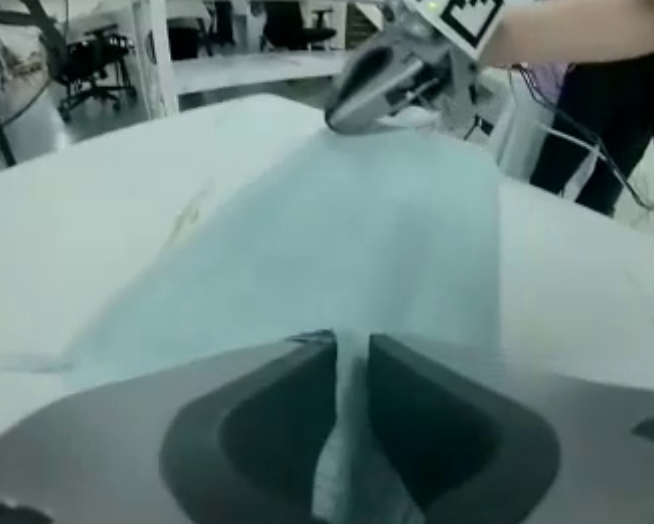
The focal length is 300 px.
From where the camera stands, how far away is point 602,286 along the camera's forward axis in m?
0.173

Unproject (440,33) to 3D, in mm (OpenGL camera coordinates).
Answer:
(91, 181, -188)

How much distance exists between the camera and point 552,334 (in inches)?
5.96

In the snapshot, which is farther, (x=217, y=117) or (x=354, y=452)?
(x=217, y=117)

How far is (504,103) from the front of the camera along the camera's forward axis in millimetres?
1123

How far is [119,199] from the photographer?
0.809 feet

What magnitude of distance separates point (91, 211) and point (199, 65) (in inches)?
55.30

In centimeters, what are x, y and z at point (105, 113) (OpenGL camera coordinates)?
(-167.5, 100.6, -180.4)

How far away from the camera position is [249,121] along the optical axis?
15.40 inches

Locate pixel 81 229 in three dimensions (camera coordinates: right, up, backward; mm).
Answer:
(-201, 17, -214)

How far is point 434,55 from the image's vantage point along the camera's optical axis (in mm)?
196

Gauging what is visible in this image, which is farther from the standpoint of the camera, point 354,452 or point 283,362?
point 354,452

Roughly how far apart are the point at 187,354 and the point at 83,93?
2.732m

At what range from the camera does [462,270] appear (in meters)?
0.185

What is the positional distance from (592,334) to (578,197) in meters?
1.520

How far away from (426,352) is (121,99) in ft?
9.066

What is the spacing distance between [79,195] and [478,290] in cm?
35.0

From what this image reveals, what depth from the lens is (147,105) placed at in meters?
1.331

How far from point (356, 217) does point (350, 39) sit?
4908 millimetres

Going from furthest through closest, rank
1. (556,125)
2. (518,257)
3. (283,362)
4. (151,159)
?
1. (556,125)
2. (151,159)
3. (518,257)
4. (283,362)

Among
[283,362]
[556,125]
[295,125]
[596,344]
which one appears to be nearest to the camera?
[283,362]

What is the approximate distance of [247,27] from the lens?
13.872ft

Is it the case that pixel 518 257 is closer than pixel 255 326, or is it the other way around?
pixel 255 326
